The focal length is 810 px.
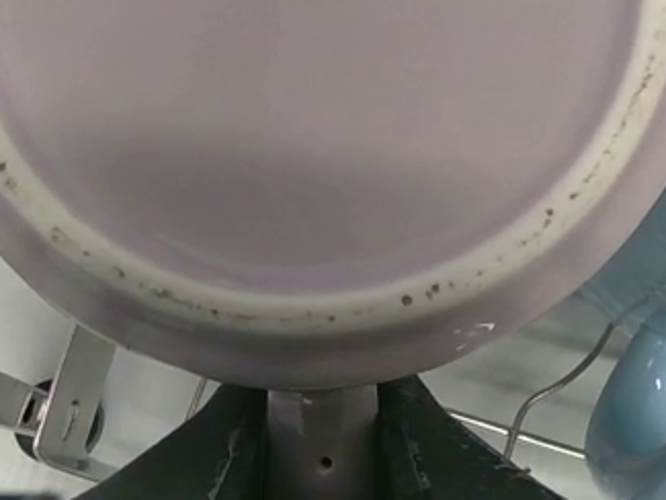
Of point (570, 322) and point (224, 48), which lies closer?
point (224, 48)

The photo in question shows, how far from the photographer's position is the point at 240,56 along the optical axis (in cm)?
9.8

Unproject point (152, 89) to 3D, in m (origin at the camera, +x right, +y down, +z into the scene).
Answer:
(-0.022, -0.019, 0.097)

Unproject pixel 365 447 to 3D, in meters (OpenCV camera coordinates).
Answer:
(0.004, 0.027, 0.108)

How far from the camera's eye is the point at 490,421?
8.99 inches

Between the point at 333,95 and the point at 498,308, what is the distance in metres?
0.032

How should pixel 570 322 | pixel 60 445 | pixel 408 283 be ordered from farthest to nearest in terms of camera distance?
pixel 570 322 → pixel 60 445 → pixel 408 283

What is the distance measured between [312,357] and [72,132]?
0.039 meters

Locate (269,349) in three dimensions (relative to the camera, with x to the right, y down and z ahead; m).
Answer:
(-0.007, 0.011, 0.089)

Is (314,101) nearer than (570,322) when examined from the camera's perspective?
Yes

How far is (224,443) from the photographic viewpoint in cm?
9.6

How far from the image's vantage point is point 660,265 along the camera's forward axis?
0.458 feet

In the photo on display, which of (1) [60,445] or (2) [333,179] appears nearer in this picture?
(2) [333,179]

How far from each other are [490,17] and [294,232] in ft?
0.117

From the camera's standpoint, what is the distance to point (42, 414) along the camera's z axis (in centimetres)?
17.5

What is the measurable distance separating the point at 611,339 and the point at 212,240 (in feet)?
0.571

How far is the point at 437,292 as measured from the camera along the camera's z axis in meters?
0.089

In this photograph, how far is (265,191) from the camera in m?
0.093

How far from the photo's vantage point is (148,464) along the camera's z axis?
90 millimetres

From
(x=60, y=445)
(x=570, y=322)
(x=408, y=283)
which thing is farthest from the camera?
(x=570, y=322)

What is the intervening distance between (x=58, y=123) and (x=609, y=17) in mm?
67

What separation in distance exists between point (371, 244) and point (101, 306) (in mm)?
31

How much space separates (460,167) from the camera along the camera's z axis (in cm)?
9.3
